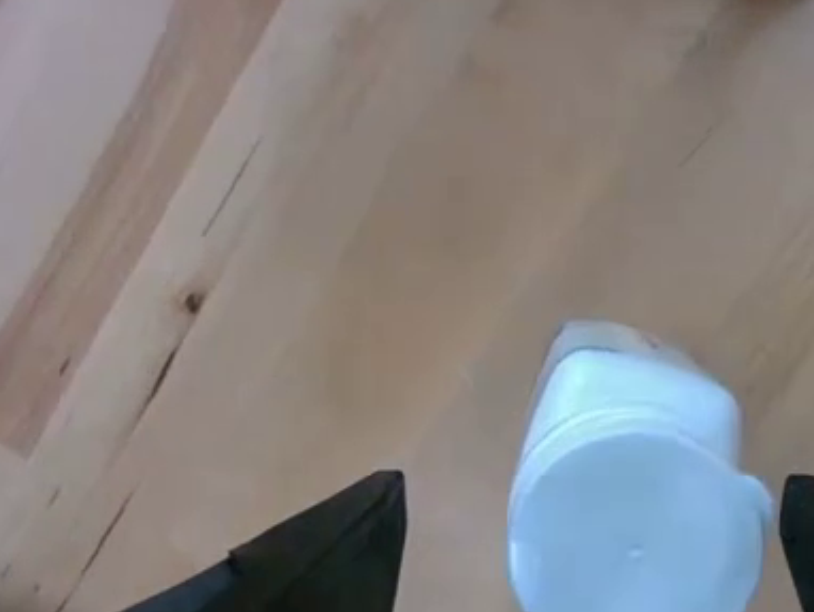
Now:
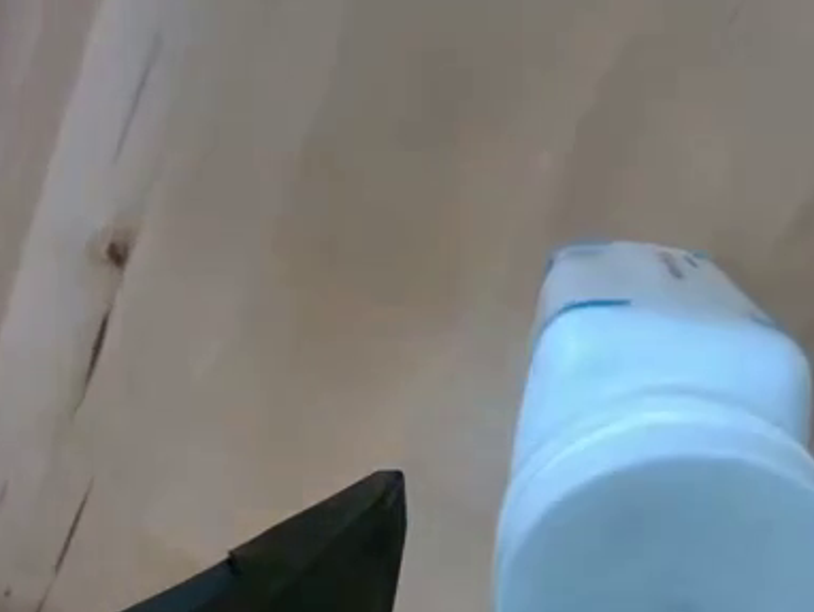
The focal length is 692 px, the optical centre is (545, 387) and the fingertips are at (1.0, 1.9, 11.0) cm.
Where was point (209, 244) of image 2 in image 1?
[269, 299]
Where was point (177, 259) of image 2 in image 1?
[246, 307]
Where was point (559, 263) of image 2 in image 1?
[568, 327]
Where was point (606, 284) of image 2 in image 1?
[603, 339]
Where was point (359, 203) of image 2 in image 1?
[392, 277]
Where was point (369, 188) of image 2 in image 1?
[402, 267]
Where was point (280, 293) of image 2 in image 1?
[320, 341]
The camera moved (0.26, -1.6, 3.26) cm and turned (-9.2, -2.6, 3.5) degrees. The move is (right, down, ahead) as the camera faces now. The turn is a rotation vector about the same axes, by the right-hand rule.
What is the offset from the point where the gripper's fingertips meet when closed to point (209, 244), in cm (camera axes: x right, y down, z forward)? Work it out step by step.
Same point in image 1: (269, 299)
Lens distortion: small
Corrected for the turn = (269, 299) rotated by (9.2, 2.6, -3.5) degrees = (288, 202)
Disparity in x = 288 − 209 = 79 px
Pixels from centre = 288 − 545 = -257 px
Depth = (focal length × move right − pixels from centre × move ahead) ÷ disparity = (692 × 0.26 − (-257) × 3.26) ÷ 79 = (179.92 − (-837.82)) ÷ 79 = 1017.74 ÷ 79 = 12.9 cm
Right of the camera = (x − centre x) × depth ÷ focal length = (209 − 545) × 12.9 ÷ 692 = -6.3 cm
Down from the camera = (y − centre y) × depth ÷ focal length = (244 − 387) × 12.9 ÷ 692 = -2.7 cm
Offset = (right, down, depth) − fingertips = (-6.3, -2.7, 12.9) − (1.0, 1.9, 11.0) = (-7.3, -4.6, 1.9) cm
Between the fingers? no
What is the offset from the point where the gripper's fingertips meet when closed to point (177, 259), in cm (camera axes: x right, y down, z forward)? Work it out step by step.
Same point in image 1: (246, 307)
Lens distortion: small
Corrected for the turn = (246, 307) rotated by (9.2, 2.6, -3.5) degrees = (267, 212)
Disparity in x = 267 − 177 = 90 px
Pixels from centre = 267 − 545 = -278 px
Depth = (focal length × move right − pixels from centre × move ahead) ÷ disparity = (692 × 0.26 − (-278) × 3.26) ÷ 90 = (179.92 − (-906.28)) ÷ 90 = 1086.2 ÷ 90 = 12.1 cm
Right of the camera = (x − centre x) × depth ÷ focal length = (177 − 545) × 12.1 ÷ 692 = -6.4 cm
Down from the camera = (y − centre y) × depth ÷ focal length = (259 − 387) × 12.1 ÷ 692 = -2.2 cm
Offset = (right, down, depth) − fingertips = (-6.4, -2.2, 12.1) − (1.0, 1.9, 11.0) = (-7.4, -4.1, 1.1) cm
Between the fingers? no
